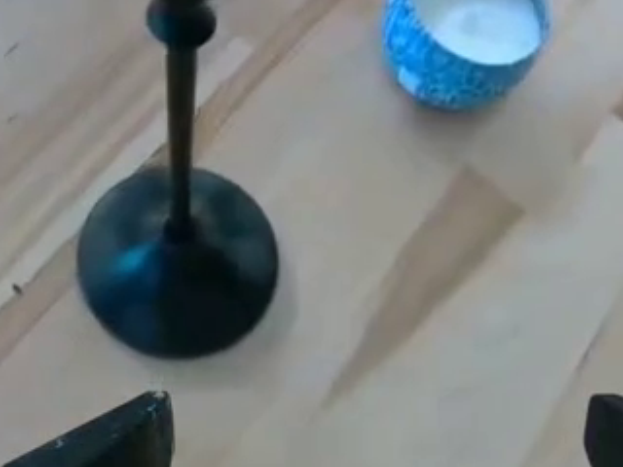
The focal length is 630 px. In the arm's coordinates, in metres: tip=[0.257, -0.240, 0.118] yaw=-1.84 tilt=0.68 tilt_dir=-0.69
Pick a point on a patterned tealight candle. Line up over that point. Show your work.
Patterned tealight candle: at (464, 6)
Spot straight below the gripper: (245, 457)
Error right in the image ~ 0.074 m
Error up in the image ~ 0.170 m
Image right, in the arm's axes = (cos(yaw), sin(yaw)) = (cos(-1.84), sin(-1.84)) = (-0.266, -0.964)
Image up, in the arm's axes = (-sin(yaw), cos(yaw)) = (0.964, -0.266)
Move = error right * image right + error up * image up = 0.074 * (-0.266, -0.964) + 0.170 * (0.964, -0.266) = (0.144, -0.117) m
Target = tip + move = (0.257, -0.240) + (0.144, -0.117) = (0.401, -0.357) m
Length of the move = sqrt(0.144**2 + (-0.117)**2) = 0.186 m
Lined up before moving (within 0.02 m)? 0.186 >= 0.02, so no
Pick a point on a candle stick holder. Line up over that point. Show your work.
Candle stick holder: at (180, 261)
Spot straight below the gripper: (245, 457)
Error right in the image ~ -0.027 m
Error up in the image ~ 0.059 m
Image right, in the arm's axes = (cos(yaw), sin(yaw)) = (cos(-1.84), sin(-1.84)) = (-0.266, -0.964)
Image up, in the arm's axes = (-sin(yaw), cos(yaw)) = (0.964, -0.266)
Move = error right * image right + error up * image up = -0.027 * (-0.266, -0.964) + 0.059 * (0.964, -0.266) = (0.064, 0.010) m
Target = tip + move = (0.257, -0.240) + (0.064, 0.010) = (0.321, -0.230) m
Length of the move = sqrt(0.064**2 + 0.010**2) = 0.065 m
Lined up before moving (within 0.02 m)? 0.065 >= 0.02, so no
